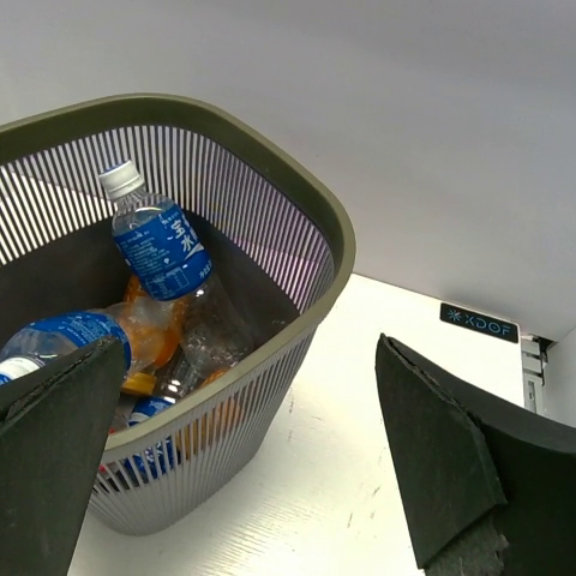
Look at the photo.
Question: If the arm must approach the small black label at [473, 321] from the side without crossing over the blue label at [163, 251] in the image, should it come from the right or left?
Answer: right

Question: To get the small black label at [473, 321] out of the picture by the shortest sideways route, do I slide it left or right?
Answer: right

